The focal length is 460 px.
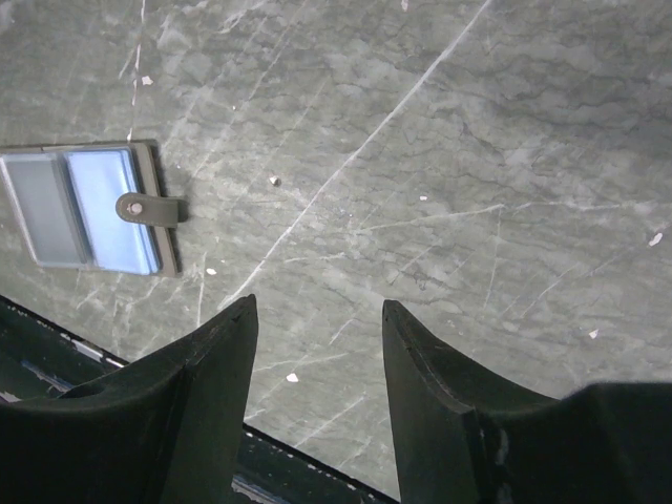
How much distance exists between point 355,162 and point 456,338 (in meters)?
0.136

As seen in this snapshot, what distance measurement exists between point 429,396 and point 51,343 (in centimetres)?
48.0

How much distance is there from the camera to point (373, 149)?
27.8 centimetres

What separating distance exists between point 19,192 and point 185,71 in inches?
7.32

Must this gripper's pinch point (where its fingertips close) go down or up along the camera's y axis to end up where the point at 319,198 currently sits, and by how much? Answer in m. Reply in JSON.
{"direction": "up", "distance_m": 0.053}

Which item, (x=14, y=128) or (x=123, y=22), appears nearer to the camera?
(x=123, y=22)

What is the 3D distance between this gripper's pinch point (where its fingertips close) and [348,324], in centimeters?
18.6

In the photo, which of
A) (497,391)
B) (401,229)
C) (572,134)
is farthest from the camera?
(401,229)

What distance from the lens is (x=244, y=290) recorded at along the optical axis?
34.8cm

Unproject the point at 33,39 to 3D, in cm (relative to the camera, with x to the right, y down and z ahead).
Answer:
(-21.7, -15.3, 32.2)

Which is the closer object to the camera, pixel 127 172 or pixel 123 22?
pixel 123 22

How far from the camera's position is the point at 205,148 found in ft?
1.026

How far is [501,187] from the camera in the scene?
0.866ft

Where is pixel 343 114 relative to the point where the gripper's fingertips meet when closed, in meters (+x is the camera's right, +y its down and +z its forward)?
(0.011, -0.101, 0.127)

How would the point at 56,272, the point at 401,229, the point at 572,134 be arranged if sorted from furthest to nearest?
the point at 56,272, the point at 401,229, the point at 572,134

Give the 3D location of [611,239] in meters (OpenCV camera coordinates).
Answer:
(0.156, -0.007, 0.257)

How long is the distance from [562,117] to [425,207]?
8.9cm

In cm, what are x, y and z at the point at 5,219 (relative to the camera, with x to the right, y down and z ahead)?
(-29.4, -2.8, 40.1)

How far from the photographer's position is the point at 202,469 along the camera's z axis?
3.55 inches

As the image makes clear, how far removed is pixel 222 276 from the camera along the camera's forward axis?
350 mm

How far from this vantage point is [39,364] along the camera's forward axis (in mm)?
463

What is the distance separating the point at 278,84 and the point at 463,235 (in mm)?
148

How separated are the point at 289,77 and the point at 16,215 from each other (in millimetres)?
269

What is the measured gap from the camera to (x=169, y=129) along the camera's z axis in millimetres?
316

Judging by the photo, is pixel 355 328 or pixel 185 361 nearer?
pixel 185 361

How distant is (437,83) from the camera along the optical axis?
9.99 inches

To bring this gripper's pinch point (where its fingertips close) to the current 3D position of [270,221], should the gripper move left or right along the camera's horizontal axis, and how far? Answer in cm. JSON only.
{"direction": "left", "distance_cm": 4.0}
